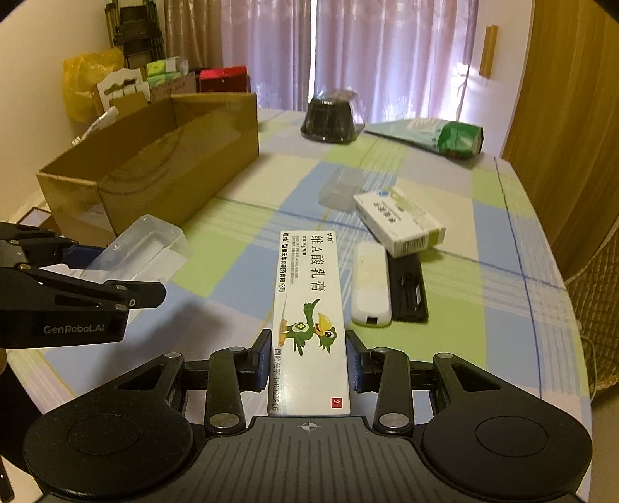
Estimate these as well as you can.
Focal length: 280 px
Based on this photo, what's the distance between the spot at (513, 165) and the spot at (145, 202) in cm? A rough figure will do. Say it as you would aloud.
Eighty-two centimetres
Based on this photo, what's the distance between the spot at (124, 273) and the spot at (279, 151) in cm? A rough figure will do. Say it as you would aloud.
Forty-three centimetres
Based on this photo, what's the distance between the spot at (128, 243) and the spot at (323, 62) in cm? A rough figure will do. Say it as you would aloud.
One hundred fifty-four centimetres
